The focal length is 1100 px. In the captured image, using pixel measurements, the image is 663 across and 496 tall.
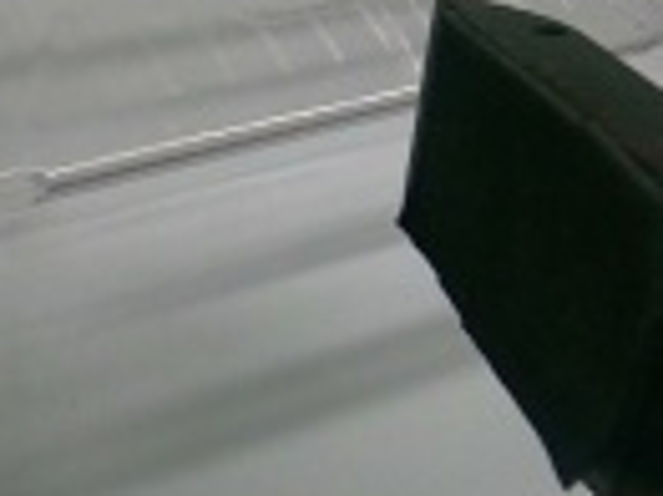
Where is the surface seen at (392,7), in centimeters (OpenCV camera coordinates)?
(1.0, -4.3, 20.3)

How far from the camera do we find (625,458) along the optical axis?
0.091m

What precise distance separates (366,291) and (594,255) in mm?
79

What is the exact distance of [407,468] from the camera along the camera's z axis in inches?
6.07

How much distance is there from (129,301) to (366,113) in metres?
0.057

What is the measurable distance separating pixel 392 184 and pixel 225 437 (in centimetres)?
5.4

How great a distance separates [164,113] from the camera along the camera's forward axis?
16.9 cm

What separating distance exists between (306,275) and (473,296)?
61mm

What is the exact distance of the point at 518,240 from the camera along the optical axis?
9.9 cm

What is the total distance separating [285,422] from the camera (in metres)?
0.150

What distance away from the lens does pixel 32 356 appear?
0.140 m

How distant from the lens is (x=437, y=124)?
10.9 cm

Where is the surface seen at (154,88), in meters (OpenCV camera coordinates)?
(-0.028, -0.025, 0.170)

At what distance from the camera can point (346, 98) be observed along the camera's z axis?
18.6 cm

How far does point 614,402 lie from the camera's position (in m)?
0.090

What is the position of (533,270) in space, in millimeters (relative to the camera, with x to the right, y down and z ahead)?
(16, 2, 97)

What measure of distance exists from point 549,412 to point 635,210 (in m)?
0.020
